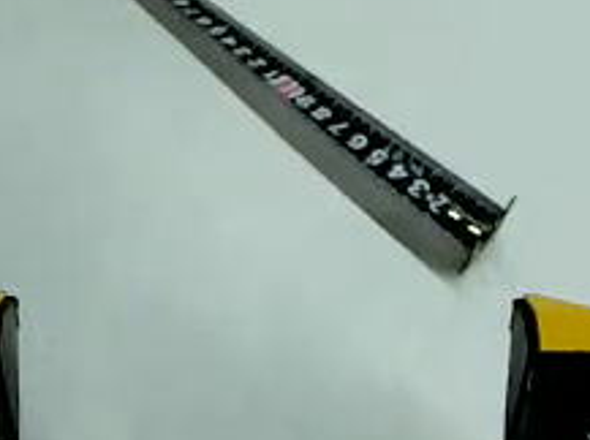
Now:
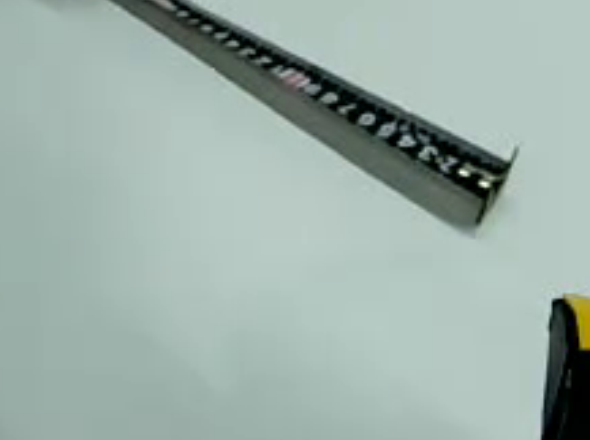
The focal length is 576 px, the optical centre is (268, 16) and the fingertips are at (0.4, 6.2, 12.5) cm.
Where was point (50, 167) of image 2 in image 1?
[29, 157]
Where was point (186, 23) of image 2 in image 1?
[184, 12]
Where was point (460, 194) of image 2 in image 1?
[447, 239]
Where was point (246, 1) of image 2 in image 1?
out of view
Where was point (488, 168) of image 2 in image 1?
[480, 214]
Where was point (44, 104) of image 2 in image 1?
[31, 89]
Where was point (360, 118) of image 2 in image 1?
[351, 139]
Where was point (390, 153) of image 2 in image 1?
[378, 184]
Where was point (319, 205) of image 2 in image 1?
[297, 231]
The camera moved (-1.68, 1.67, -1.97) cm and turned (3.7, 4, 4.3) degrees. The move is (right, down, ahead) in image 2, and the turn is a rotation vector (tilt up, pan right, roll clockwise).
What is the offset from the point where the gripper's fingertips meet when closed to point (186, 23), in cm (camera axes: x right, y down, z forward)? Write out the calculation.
In image 1: (184, 12)
Lens distortion: small
Without the rotation = (184, 12) rotated by (-3.7, -4, -4.3) degrees = (144, 57)
Disparity in x = 144 − 186 = -42 px
Pixels from centre = 144 − 268 = -124 px
Depth = (focal length × move right − pixels from centre × move ahead) / disparity = (576 × (-1.68) − (-124) × (-1.97)) / (-42) = (-967.68 − 244.28) / (-42) = -1211.96 / (-42) = 28.9 cm
Right of the camera = (x − centre x) × depth / focal length = (186 − 268) × 28.9 / 576 = -4.1 cm
Down from the camera = (y − centre y) × depth / focal length = (23 − 16) × 28.9 / 576 = 0.4 cm
From the fingertips = (right, down, depth) − fingertips = (-4.1, 0.4, 28.9) − (0.4, 6.2, 12.5) = (-4.5, -5.8, 16.4) cm
Would closing now pinch that exact spot? no
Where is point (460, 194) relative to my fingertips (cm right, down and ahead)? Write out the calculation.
In image 1: (447, 239)
Lens distortion: large, but it has little effect on this depth
Without the rotation = (447, 239) rotated by (-3.7, -4, -4.3) degrees = (425, 265)
Disparity in y = 265 − 194 = 71 px
Pixels from centre = 265 − 16 = 249 px
Depth = (focal length × move down − pixels from centre × move ahead) / disparity = (576 × 1.67 − 249 × (-1.97)) / 71 = (961.92 − (-490.53)) / 71 = 1452.45 / 71 = 20.5 cm
Right of the camera ≈ 7.3 cm
Down from the camera ≈ 6.8 cm
From the fingertips = (right, down, depth) − fingertips = (7.3, 6.8, 20.5) − (0.4, 6.2, 12.5) = (6.9, 0.6, 8.0) cm
Would closing now pinch that exact spot? no
